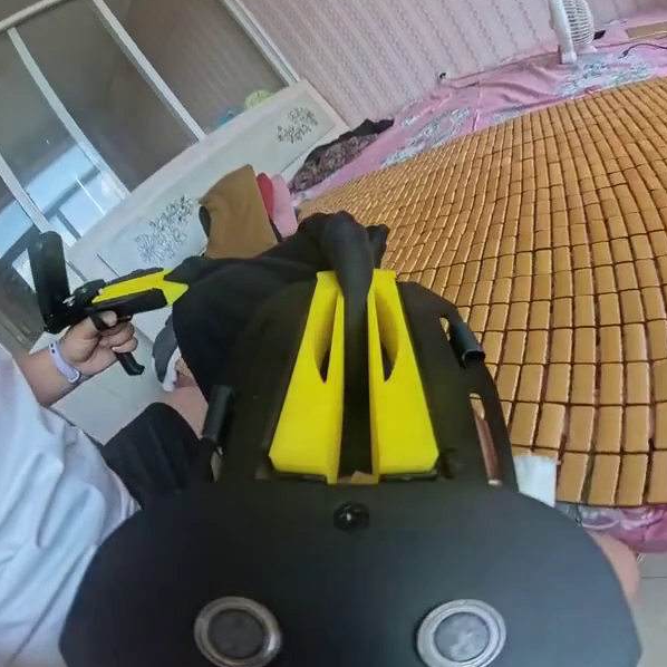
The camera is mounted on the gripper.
what is the distance from camera to pixel [329, 63] minus the distance to pixel [441, 29]
I need it in centimeters. Roughly is fine. Answer: Depth difference is 44 cm.
what is the distance from camera to pixel [233, 48] minus the distance to pixel [514, 148]
I need it in centimeters. Roughly is fine. Answer: Depth difference is 94 cm.
what is the distance from camera to pixel [602, 232] minus the distance to pixel [537, 421]
I need it in centimeters. Roughly is fine. Answer: Depth difference is 4 cm.
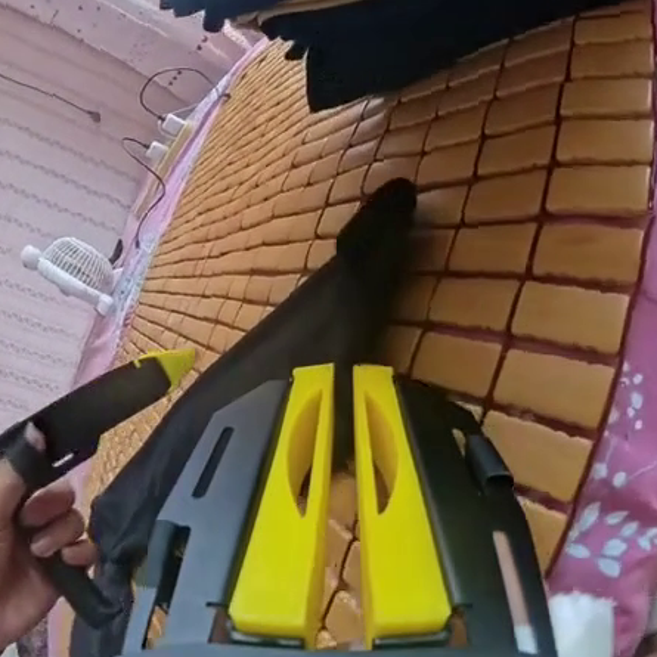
what is the distance from camera to pixel [121, 84] minus the distance to pixel [415, 529]
I need it in centimeters. Roughly is fine. Answer: Depth difference is 154 cm.
what is the distance from camera to pixel [33, 223] minus the distance to pixel [210, 532]
I need it in centimeters. Roughly is fine. Answer: Depth difference is 144 cm.
what is the distance from camera to pixel [634, 167] minus the distance to pixel [470, 569]
I need it in centimeters. Roughly is fine. Answer: Depth difference is 6 cm.
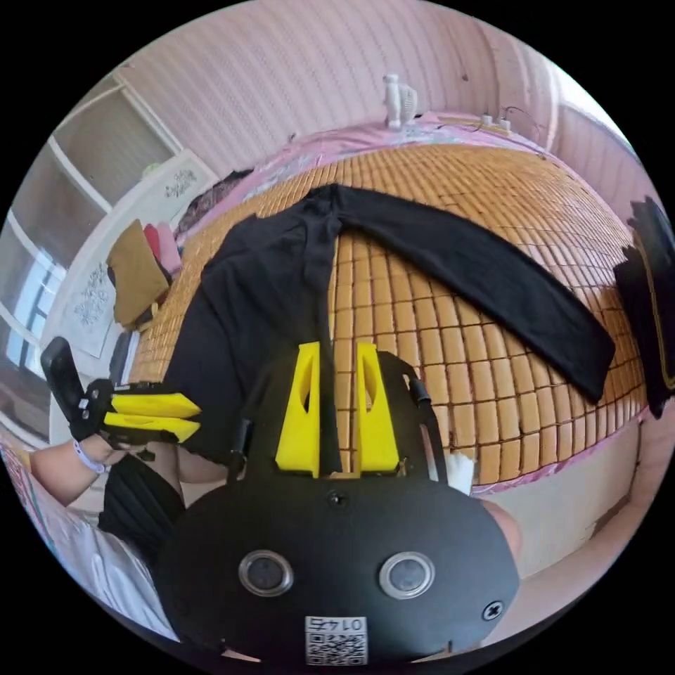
what is the distance from camera to pixel [408, 204] minus the distance to pixel [271, 425]
I need it in centimeters. Roughly is fine. Answer: Depth difference is 22 cm.
what is the distance from camera to pixel [301, 174] minus the distance to pixel [364, 254]
I need it in centimeters. Roughly is fine. Answer: Depth difference is 27 cm.
